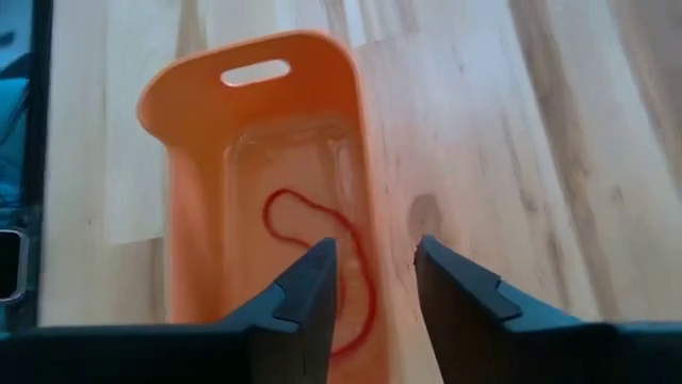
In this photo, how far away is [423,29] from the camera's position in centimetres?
19.3

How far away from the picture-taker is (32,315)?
0.217 m

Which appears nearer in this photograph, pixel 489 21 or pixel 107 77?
pixel 489 21

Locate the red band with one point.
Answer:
[357,249]

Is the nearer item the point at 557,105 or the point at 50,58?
the point at 557,105

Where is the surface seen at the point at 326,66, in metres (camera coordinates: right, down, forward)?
(-0.009, -0.055, 0.152)

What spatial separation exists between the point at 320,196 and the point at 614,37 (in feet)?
0.544

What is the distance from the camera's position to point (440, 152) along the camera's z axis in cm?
17.8

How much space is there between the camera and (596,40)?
170mm

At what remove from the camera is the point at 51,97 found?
0.252 meters

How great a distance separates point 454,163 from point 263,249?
11.0 cm

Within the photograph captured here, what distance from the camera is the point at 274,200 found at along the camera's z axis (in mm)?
191

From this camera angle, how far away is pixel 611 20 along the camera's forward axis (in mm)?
170

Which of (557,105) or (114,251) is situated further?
(114,251)

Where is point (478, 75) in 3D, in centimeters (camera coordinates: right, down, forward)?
(6.9, -6.1, 18.0)

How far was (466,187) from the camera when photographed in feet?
0.564

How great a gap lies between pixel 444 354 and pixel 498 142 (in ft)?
0.403

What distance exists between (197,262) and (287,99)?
0.311ft
